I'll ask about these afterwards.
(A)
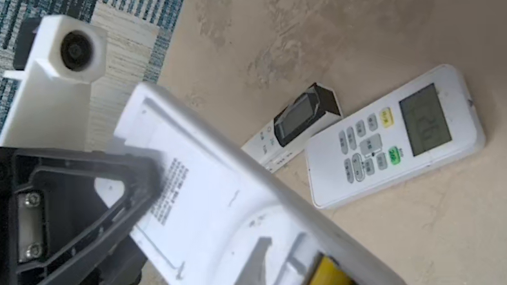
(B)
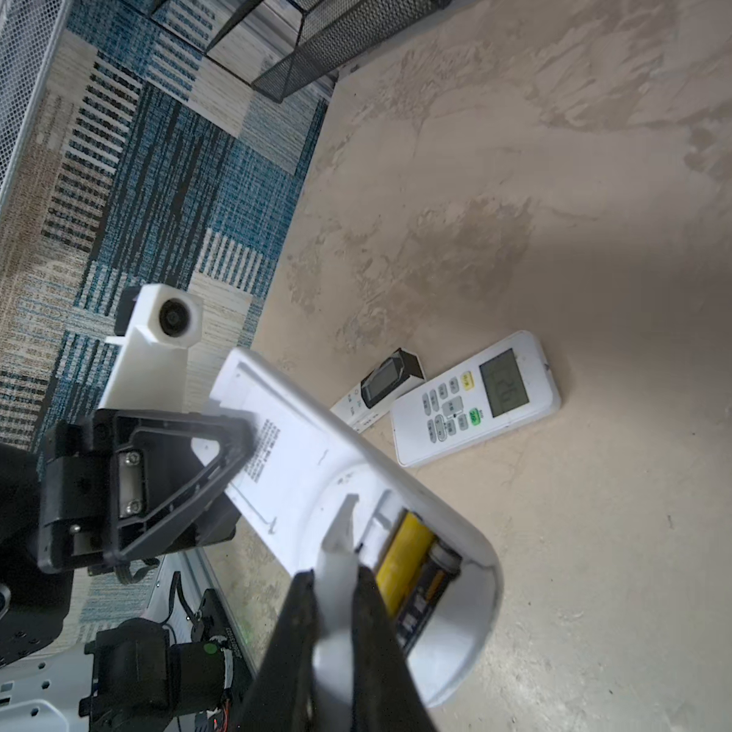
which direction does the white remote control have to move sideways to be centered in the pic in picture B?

Left.

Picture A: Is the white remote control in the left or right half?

Right.

